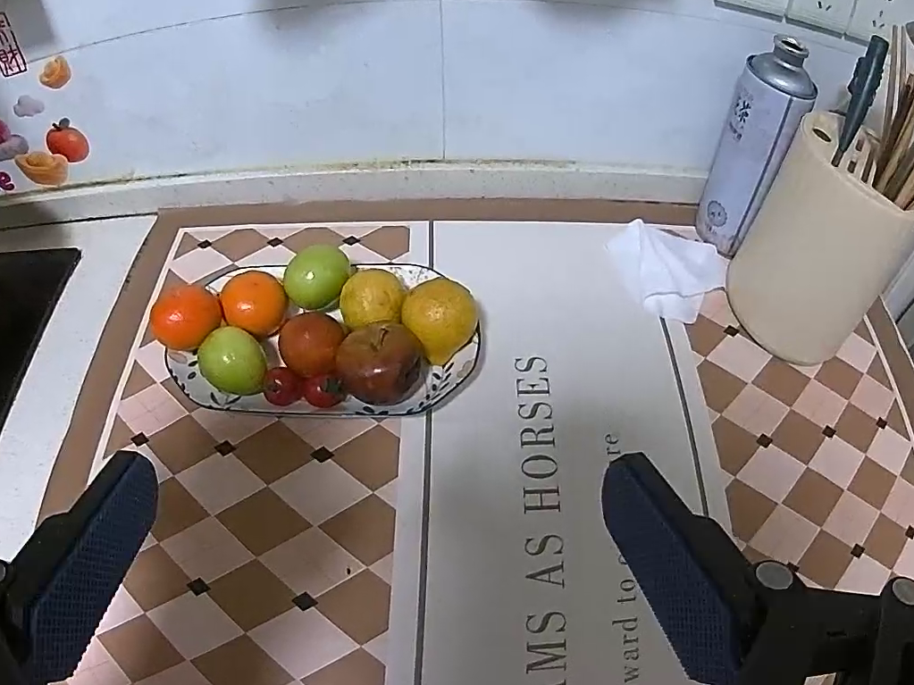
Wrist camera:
- lens-to-cream utensil holder @ <825, 244> distance: 0.342 m
- lens-to-spray can @ <775, 90> distance: 0.373 m
- lens-to-patterned oval plate @ <443, 380> distance: 0.440 m
- lens-to-dark red apple @ <379, 361> distance: 0.402 m
- the patterned oval plate @ <443, 380> distance from the cream utensil holder @ <825, 244>: 0.347 m
- the spray can @ <775, 90> ↔ the dark red apple @ <379, 361> distance: 0.424 m
